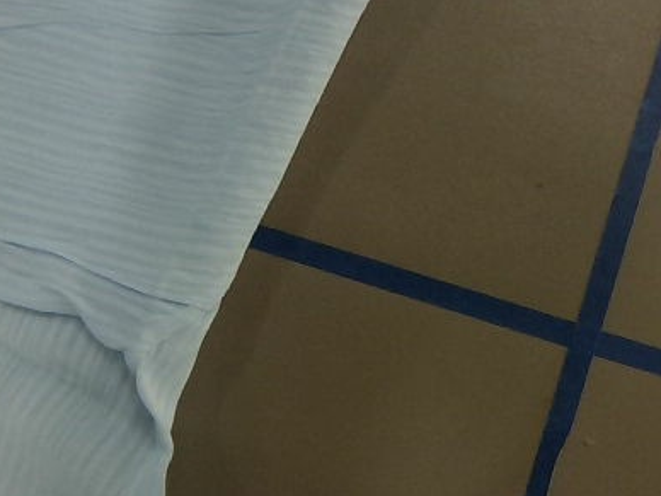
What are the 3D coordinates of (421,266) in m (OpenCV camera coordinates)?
(0.035, 0.007, 0.301)

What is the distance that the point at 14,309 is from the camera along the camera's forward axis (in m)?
0.301

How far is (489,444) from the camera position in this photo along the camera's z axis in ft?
0.970

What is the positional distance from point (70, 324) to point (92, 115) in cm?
8.0

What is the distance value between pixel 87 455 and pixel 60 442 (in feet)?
0.038

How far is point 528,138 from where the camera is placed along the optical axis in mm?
302

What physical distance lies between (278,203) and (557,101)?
0.380 feet

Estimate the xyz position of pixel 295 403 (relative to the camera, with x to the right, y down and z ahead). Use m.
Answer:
(-0.013, 0.059, 0.300)

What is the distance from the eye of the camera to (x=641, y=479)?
29.2cm

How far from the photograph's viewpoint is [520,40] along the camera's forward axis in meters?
0.305

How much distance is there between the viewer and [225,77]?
0.993ft

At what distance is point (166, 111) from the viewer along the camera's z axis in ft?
0.996

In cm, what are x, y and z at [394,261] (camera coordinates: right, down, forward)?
(2.5, 0.5, 30.2)

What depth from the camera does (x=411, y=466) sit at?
0.973 feet

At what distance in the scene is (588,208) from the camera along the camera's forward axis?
29.9 cm

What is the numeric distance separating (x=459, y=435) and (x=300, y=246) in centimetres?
9.3

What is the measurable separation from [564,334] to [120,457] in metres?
0.171

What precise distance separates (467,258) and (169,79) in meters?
0.134
